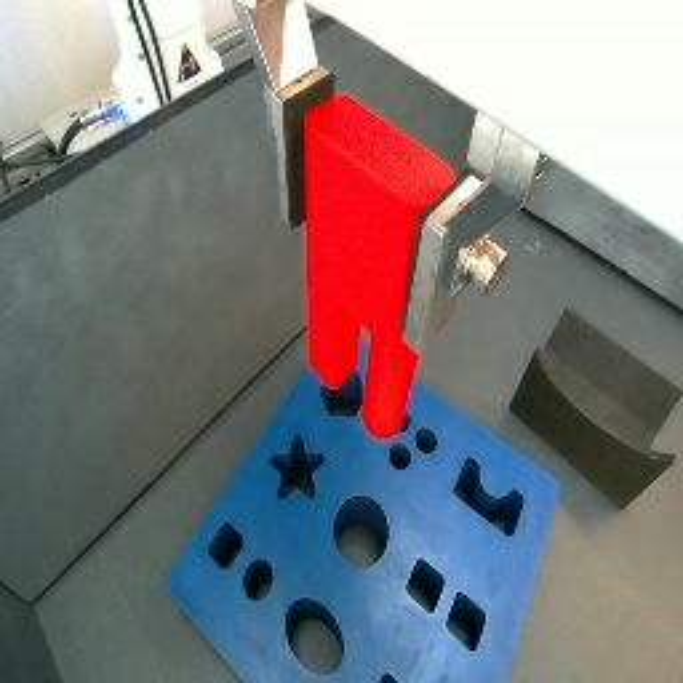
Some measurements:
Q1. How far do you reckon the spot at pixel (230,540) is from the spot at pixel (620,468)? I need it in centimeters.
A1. 34.0 centimeters

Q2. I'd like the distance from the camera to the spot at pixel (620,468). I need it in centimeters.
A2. 36.2 centimeters

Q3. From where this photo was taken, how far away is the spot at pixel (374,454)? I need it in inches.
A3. 14.1 inches

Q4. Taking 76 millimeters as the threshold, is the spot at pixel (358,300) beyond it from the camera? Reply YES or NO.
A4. YES

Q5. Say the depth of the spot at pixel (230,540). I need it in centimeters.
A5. 34.8 centimeters

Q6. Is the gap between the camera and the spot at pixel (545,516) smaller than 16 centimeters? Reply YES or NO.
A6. NO

